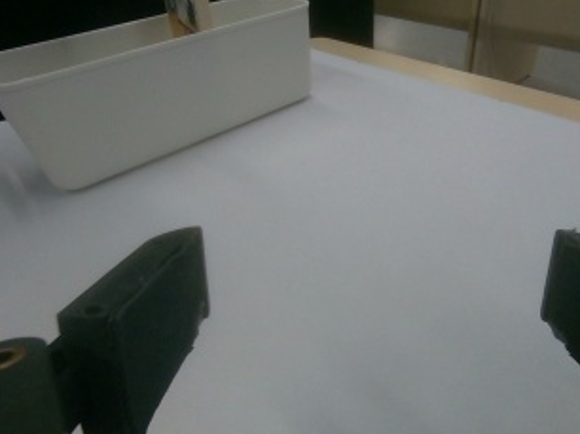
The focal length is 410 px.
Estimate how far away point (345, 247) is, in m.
0.267
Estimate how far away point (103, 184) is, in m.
0.343
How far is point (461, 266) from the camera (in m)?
0.248
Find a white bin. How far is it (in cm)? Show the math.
Location: (114, 93)
Endpoints: (11, 126), (307, 58)
Span in pixels = sqrt((307 - 11)**2 + (126 - 58)**2) = 304 px
Actual span ~ 25.5 cm
Depth = focal length * actual span / span in pixels = 410 * 25.5 / 304 = 34.4 cm
